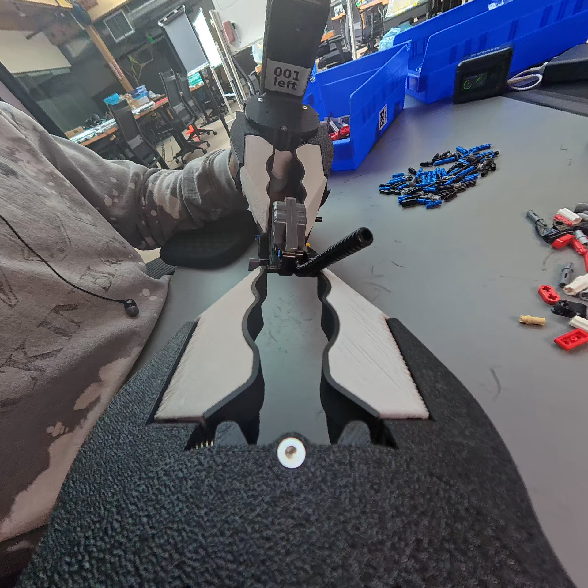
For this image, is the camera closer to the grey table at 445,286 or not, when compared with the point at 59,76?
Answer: yes
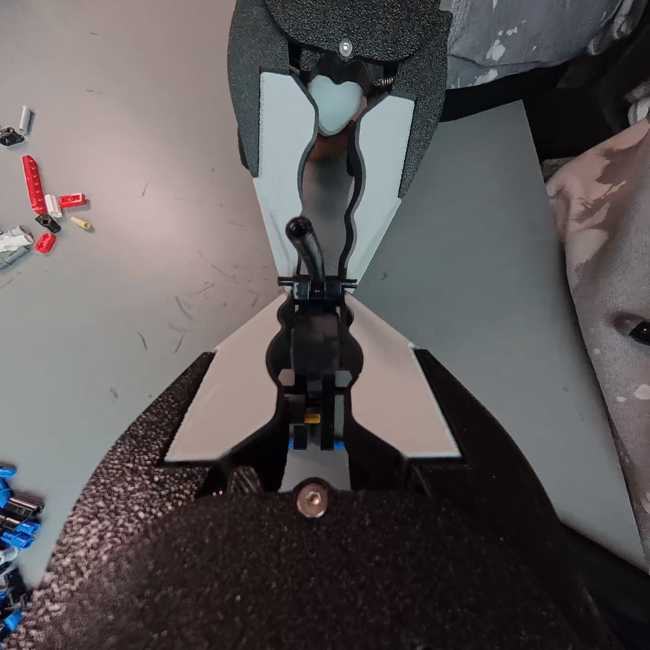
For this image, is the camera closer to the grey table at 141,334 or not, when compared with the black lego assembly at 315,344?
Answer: no
